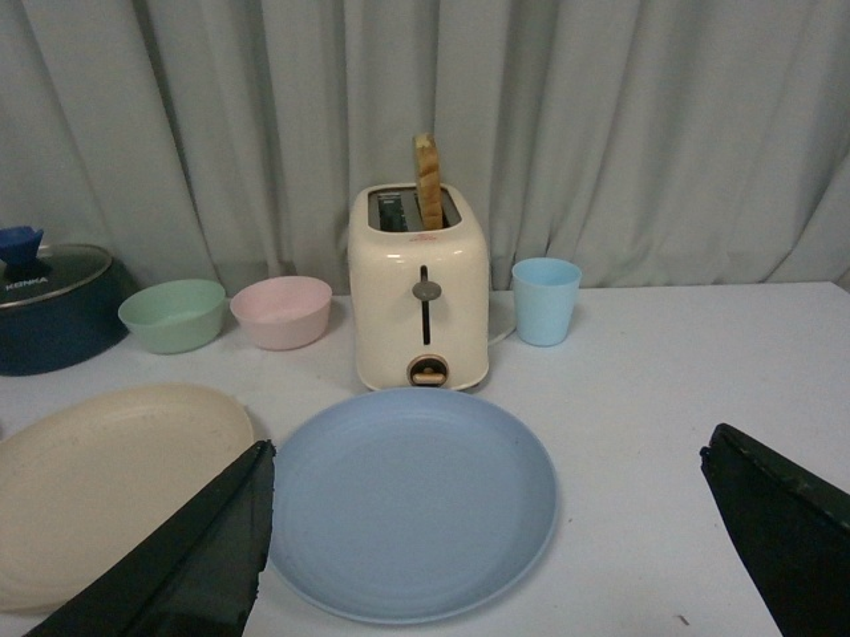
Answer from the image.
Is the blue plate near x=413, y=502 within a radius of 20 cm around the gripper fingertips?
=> No.
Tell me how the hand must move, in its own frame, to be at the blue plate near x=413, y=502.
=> Left 1.8 cm, down 25.7 cm and forward 21.2 cm.
